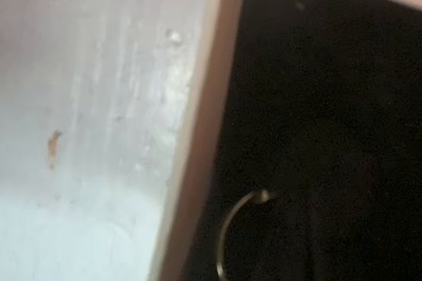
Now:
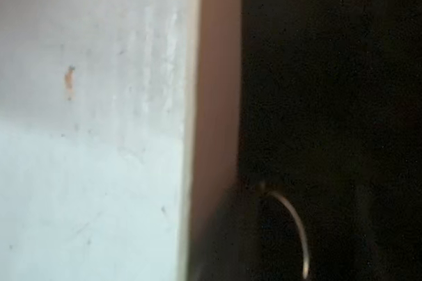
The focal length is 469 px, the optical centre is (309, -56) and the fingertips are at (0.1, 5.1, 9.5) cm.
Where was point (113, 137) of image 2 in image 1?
[100, 209]
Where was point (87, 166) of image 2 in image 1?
[65, 240]
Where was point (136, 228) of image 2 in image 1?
out of view
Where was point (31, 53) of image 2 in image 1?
[9, 115]
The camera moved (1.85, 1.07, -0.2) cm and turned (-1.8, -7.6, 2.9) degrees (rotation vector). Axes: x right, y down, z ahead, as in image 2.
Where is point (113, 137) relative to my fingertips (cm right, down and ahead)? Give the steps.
Match in image 1: (100, 209)
Lens distortion: small
Without the rotation = (100, 209) rotated by (1.8, 7.6, -2.9) degrees = (186, 186)
Shift in x = 186 - 113 = 73 px
Pixels from centre = 186 - 309 = -123 px
Depth = (focal length · move right - pixels from centre · move ahead) / shift = (469 · 1.85 - (-123) · (-0.2)) / 73 = (867.65 - 24.6) / 73 = 843.05 / 73 = 11.5 cm
Right of the camera ≈ -4.8 cm
Down from the camera ≈ 4.4 cm
From the fingertips = (right, down, depth) - fingertips = (-4.8, 4.4, 11.5) - (0.1, 5.1, 9.5) = (-4.9, -0.7, 2.0) cm
Between the fingers? no
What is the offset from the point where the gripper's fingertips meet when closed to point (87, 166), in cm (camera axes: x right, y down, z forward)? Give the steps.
Match in image 1: (65, 240)
Lens distortion: small
Without the rotation = (65, 240) rotated by (1.8, 7.6, -2.9) degrees = (156, 214)
Shift in x = 156 - 87 = 69 px
Pixels from centre = 156 - 309 = -153 px
Depth = (focal length · move right - pixels from centre · move ahead) / shift = (469 · 1.85 - (-153) · (-0.2)) / 69 = (867.65 - 30.6) / 69 = 837.05 / 69 = 12.1 cm
Right of the camera ≈ -5.7 cm
Down from the camera ≈ 5.4 cm
From the fingertips = (right, down, depth) - fingertips = (-5.7, 5.4, 12.1) - (0.1, 5.1, 9.5) = (-5.8, 0.3, 2.6) cm
Between the fingers? no
